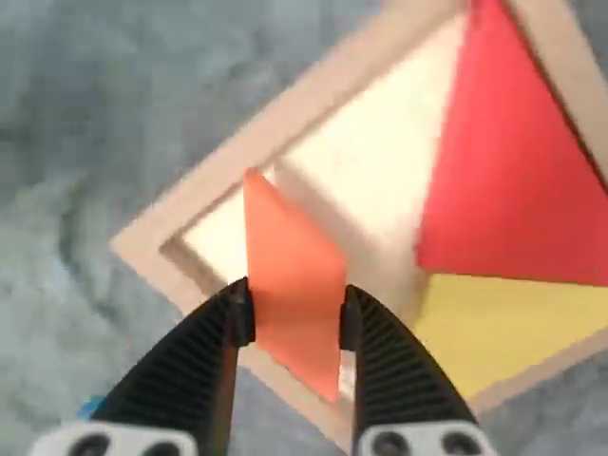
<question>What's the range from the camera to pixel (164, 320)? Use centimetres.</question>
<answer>14.2 cm</answer>
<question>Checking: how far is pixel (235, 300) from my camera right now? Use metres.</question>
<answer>0.114 m</answer>
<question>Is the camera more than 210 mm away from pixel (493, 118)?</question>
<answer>no</answer>
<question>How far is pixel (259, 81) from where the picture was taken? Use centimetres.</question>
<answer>11.1 cm</answer>
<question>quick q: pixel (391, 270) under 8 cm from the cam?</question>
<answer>no</answer>
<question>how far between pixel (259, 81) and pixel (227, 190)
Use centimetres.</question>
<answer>3.0 cm</answer>
